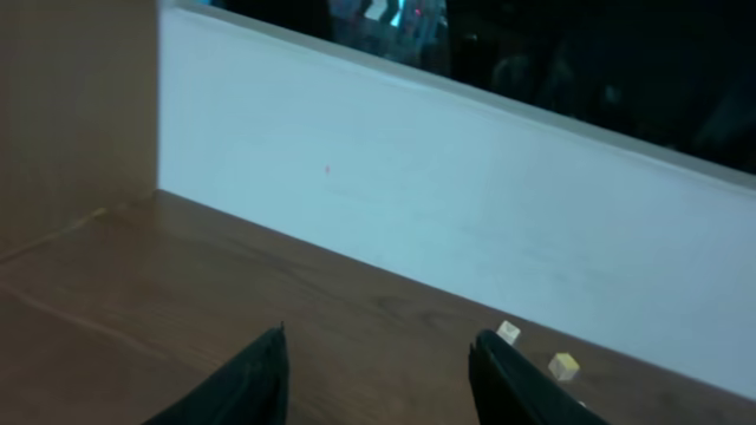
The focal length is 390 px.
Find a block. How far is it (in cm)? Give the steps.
Pixel: (562, 366)
Edge pixels: (554, 357), (574, 377)
Apparent size = sqrt((574 - 554)^2 + (377 - 357)^2) = 28 px
True size: about 4.4 cm
Distance = focal length * true size / apparent size = 390 * 4.4 / 28 = 61.3 cm
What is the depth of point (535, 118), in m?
0.612
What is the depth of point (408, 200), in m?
0.707
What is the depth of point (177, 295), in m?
0.578
